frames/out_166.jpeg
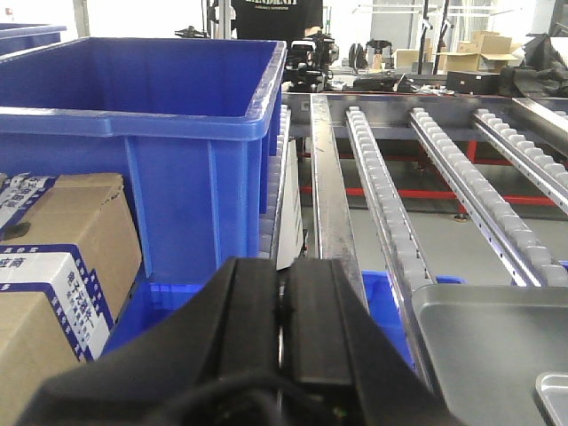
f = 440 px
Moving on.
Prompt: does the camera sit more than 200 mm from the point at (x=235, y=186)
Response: yep

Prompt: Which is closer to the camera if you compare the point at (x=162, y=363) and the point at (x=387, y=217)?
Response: the point at (x=162, y=363)

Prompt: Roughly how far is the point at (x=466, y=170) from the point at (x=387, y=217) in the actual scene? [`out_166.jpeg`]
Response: ~254 mm

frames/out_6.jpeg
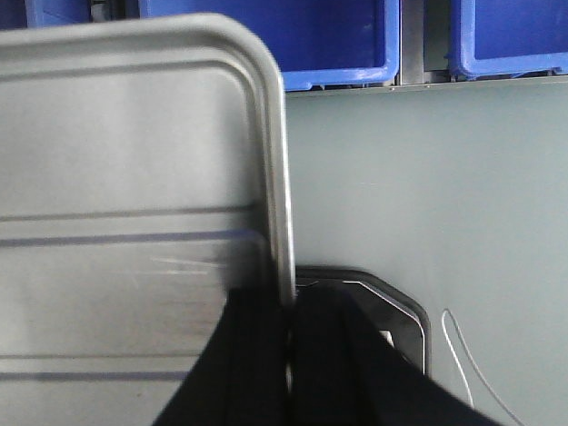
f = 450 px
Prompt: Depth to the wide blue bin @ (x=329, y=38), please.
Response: ~851 mm

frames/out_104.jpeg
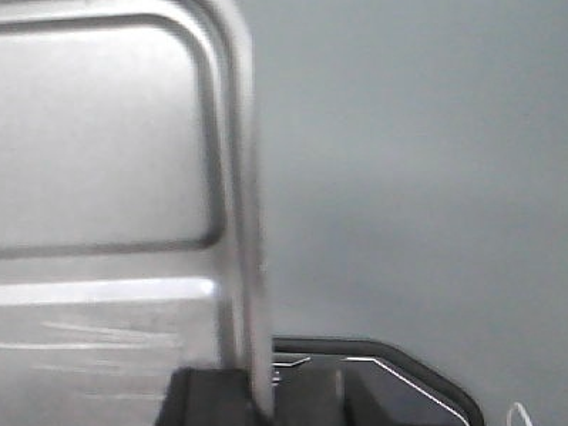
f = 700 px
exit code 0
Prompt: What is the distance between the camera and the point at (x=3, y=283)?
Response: ~127 mm

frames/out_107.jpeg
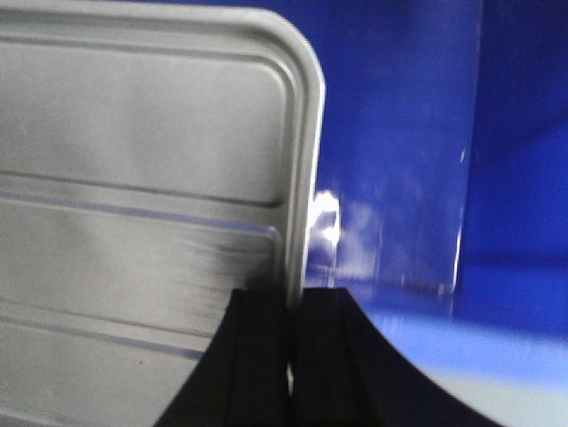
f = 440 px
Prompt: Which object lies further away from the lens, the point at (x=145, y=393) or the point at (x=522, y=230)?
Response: the point at (x=522, y=230)

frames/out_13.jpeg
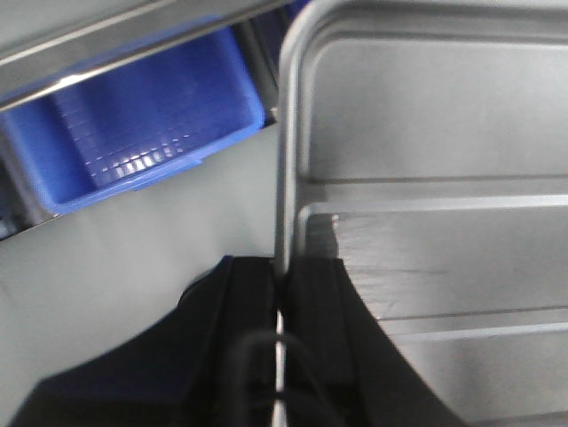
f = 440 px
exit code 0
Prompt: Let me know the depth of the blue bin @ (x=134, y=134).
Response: ~799 mm

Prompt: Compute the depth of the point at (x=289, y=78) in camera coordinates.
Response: ~113 mm

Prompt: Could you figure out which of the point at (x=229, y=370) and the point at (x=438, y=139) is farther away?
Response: the point at (x=438, y=139)

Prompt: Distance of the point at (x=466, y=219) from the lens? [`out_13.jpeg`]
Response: ~138 mm

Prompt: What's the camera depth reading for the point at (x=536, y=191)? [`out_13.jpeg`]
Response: ~137 mm

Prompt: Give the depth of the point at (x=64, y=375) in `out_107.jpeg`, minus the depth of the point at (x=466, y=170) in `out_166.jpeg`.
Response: -585 mm

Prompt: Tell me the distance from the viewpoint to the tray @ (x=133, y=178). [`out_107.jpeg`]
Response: ~124 mm

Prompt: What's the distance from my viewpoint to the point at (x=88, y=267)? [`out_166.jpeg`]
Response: ~305 mm

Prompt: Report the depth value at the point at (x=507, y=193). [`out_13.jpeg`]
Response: ~136 mm

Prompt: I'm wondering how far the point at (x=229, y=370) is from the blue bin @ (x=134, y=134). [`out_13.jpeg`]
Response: ~783 mm

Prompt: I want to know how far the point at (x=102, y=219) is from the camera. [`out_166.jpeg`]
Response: ~323 mm

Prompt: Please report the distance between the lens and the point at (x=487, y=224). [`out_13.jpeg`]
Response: ~139 mm

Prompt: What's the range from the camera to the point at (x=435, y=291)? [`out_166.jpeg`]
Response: ~422 mm

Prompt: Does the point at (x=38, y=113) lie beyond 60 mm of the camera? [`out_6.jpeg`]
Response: yep

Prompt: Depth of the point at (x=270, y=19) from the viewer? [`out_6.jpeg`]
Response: ~827 mm

